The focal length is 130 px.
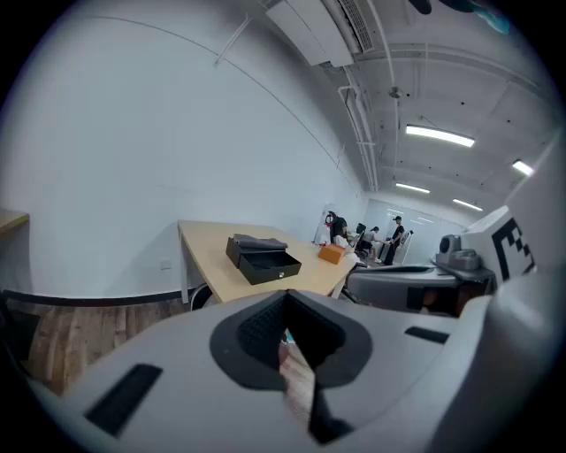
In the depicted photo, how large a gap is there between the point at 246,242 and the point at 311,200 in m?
1.694

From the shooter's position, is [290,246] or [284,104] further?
[284,104]

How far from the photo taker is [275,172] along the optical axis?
139.1cm

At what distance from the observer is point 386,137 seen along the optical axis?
8.369 ft

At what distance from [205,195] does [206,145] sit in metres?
0.379

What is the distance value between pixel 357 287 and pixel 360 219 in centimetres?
534.9

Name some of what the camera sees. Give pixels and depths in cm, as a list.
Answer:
- wooden counter [208, 252]: 54.0 cm
- orange box [332, 254]: 81.2 cm
- black drawer box [262, 257]: 57.7 cm

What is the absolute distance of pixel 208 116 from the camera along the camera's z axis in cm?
73.6

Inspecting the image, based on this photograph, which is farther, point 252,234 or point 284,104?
point 284,104

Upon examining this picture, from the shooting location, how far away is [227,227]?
101.4 cm

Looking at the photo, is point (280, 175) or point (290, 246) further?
point (280, 175)

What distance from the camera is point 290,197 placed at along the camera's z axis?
1681mm

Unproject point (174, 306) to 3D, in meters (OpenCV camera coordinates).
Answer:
(-0.943, 0.692, 0.861)

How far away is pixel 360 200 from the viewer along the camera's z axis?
433.4 cm

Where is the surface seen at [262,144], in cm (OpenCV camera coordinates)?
(-20.5, -79.6, 116.1)

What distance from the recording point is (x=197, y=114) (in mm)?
678

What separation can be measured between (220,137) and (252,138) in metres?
0.305

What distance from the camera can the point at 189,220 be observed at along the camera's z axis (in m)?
0.907
